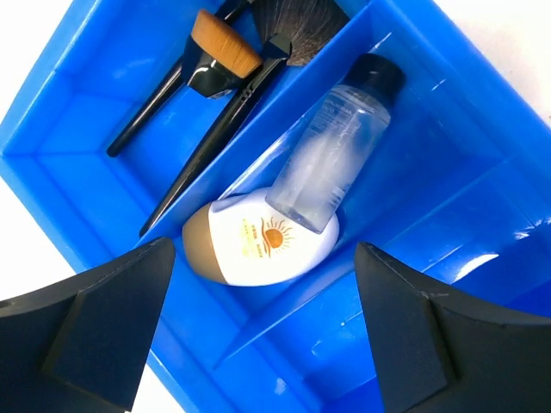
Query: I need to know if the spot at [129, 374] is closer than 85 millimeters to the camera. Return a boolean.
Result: False
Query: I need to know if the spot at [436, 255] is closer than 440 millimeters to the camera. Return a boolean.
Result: True
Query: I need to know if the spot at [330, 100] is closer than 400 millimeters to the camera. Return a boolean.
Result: True
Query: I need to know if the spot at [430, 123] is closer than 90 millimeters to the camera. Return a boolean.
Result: False
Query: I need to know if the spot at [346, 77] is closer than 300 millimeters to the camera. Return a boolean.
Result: True
